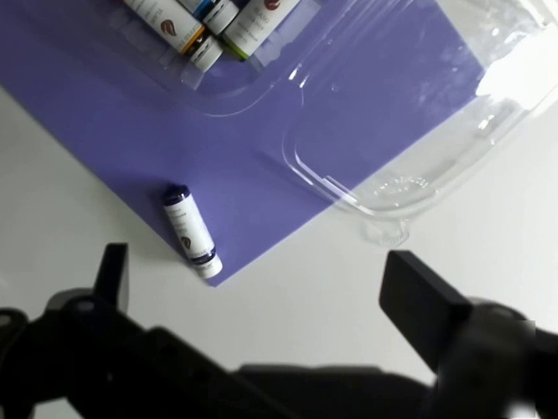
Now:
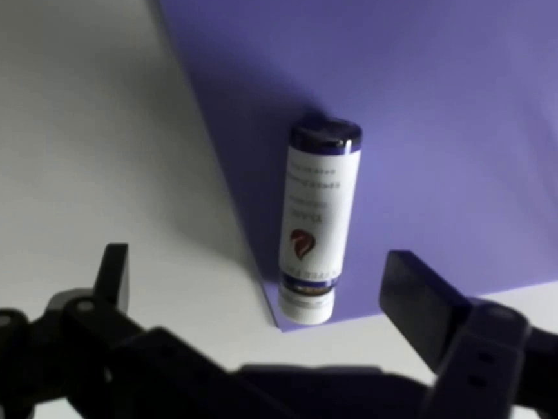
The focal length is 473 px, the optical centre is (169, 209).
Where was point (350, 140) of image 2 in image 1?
[182, 194]
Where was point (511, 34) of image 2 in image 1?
[226, 130]
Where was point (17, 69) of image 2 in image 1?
[46, 213]
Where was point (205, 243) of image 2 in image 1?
[157, 257]
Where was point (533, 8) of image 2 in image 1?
[227, 119]
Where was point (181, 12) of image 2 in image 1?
[100, 168]
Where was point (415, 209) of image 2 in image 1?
[235, 208]
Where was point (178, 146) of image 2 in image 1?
[123, 219]
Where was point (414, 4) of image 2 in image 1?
[184, 133]
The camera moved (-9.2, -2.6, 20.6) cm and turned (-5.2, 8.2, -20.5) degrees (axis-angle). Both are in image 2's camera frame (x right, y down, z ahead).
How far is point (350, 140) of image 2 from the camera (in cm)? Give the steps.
Match in image 1: (182, 194)
Lens distortion: small
With the camera's turn undone = (182, 194) rotated by (5.2, -8.2, 20.5) degrees = (128, 145)
Disparity in x = 128 - 350 = -222 px
Pixels from centre = 128 - 169 = -41 px
Depth = (focal length · move right - pixels from centre · move ahead) / disparity = (473 · (-9.2) - (-41) · 20.6) / (-222) = (-4351.6 - (-844.6)) / (-222) = -3507 / (-222) = 15.8 cm
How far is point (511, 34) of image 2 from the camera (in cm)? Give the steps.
Match in image 1: (226, 130)
Lens distortion: small
With the camera's turn undone = (226, 130) rotated by (5.2, -8.2, 20.5) degrees = (192, 100)
Disparity in x = 192 - 511 = -319 px
Pixels from centre = 192 - 169 = 23 px
Depth = (focal length · move right - pixels from centre · move ahead) / disparity = (473 · (-9.2) - 23 · 20.6) / (-319) = (-4351.6 - 473.8) / (-319) = -4825.4 / (-319) = 15.1 cm
